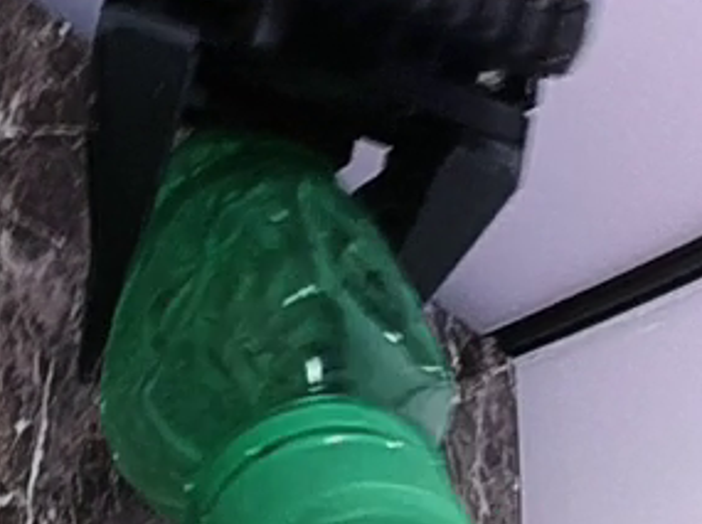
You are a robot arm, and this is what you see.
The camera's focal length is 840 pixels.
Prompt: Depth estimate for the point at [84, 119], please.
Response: The depth is 57.1 cm.

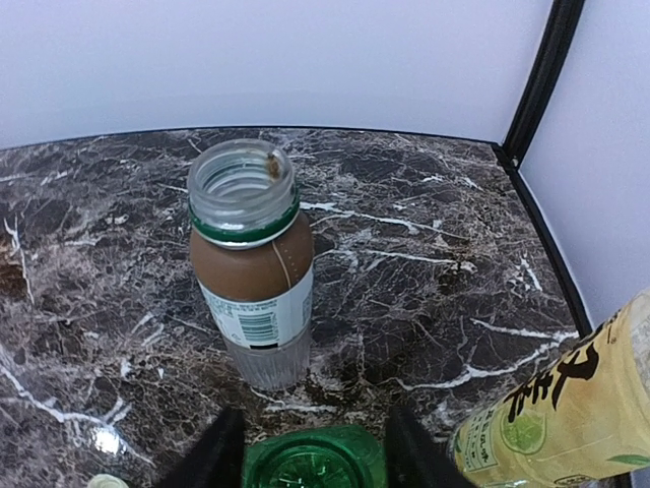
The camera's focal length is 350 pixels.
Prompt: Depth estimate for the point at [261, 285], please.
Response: The depth is 12.6 cm.

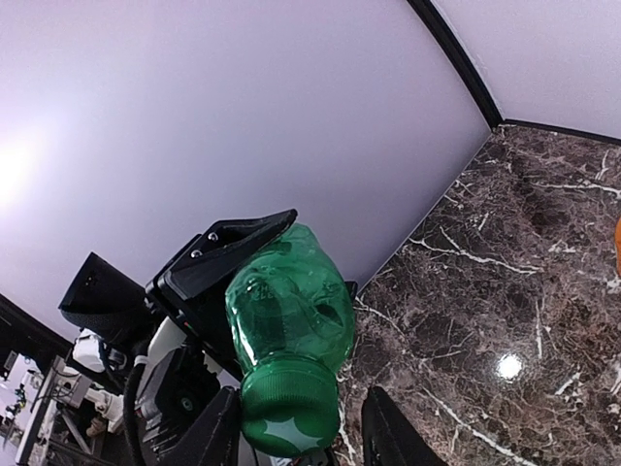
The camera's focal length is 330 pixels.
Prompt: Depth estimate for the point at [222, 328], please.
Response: The depth is 19.2 cm.

